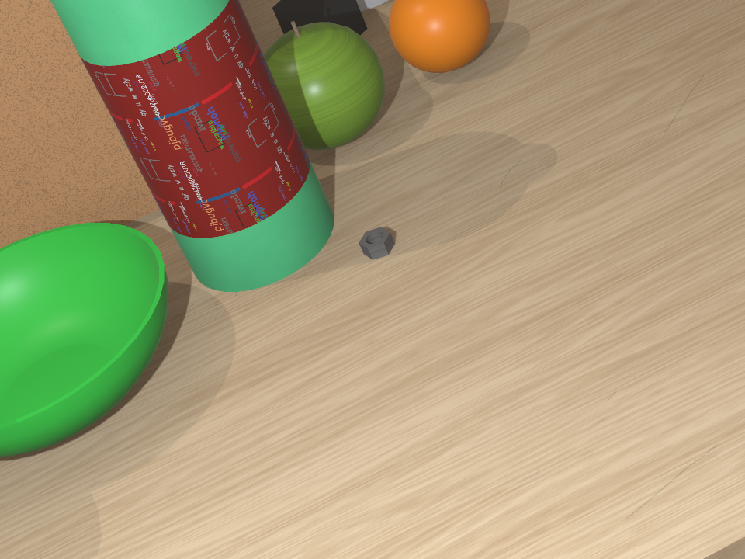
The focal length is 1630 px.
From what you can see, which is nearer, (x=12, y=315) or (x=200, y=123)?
(x=200, y=123)

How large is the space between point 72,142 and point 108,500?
0.835 feet

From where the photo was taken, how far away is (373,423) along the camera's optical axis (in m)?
0.792

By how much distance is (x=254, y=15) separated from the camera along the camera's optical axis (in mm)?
1177

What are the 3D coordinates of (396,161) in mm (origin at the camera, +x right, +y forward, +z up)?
(14, 965, 70)

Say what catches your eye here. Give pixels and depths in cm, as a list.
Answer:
- nut (376, 243): 89.2 cm

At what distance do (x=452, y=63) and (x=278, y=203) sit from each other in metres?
0.175

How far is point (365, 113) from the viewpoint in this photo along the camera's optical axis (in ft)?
3.180

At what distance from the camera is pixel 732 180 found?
2.765ft

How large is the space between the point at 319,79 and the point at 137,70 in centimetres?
15.1

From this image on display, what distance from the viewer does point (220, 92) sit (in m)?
0.845

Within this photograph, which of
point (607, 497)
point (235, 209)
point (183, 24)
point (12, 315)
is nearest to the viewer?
point (607, 497)

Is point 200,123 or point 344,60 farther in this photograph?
point 344,60

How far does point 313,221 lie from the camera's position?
0.912 meters

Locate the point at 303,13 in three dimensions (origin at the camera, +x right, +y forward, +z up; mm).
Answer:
(-47, 1099, 179)

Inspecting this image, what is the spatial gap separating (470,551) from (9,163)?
0.416 m

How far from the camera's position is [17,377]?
91.9 centimetres

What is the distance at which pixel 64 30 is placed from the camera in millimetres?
937
